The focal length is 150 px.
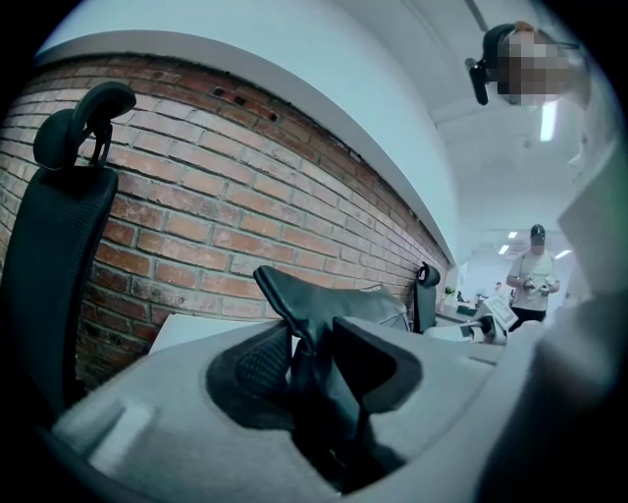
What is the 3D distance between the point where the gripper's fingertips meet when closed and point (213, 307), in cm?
36.0

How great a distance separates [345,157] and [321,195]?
219 millimetres

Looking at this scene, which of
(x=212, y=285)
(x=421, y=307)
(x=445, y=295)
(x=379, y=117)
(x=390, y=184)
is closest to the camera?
(x=212, y=285)

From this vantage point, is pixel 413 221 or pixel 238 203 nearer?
pixel 238 203

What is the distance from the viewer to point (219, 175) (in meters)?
0.32

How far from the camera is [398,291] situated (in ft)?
2.83

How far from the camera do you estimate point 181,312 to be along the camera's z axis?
0.28m

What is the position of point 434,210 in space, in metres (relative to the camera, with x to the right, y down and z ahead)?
(0.804, -0.261, 0.811)

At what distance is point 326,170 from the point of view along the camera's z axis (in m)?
0.49

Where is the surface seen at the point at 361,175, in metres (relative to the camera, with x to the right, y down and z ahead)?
(0.212, -0.327, 0.595)

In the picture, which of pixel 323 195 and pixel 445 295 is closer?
pixel 323 195

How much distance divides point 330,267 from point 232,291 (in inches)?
12.99

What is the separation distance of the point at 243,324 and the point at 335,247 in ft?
1.28

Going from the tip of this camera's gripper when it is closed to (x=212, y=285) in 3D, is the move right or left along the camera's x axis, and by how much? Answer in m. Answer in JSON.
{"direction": "left", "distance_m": 0.263}

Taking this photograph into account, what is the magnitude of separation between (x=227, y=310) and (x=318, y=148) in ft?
1.94

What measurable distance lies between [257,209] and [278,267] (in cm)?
17.4

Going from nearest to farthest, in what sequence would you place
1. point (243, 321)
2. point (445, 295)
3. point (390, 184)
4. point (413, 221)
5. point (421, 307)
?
point (243, 321)
point (390, 184)
point (421, 307)
point (413, 221)
point (445, 295)

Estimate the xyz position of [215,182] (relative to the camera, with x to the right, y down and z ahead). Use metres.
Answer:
(-0.246, -0.170, 0.314)

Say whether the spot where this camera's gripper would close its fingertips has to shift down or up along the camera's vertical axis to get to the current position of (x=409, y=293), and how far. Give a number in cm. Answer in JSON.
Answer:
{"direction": "down", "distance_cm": 27.3}

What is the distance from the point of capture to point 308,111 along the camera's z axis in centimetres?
37.7

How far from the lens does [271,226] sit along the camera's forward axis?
405mm

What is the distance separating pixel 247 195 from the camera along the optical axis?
1.190 feet

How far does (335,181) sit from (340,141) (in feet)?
0.60

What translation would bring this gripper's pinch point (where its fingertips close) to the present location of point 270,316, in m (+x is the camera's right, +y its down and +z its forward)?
(-0.138, 0.149, 0.306)

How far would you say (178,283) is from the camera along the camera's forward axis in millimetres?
281

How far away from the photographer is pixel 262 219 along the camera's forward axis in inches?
15.36

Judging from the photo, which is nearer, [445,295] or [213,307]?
[213,307]
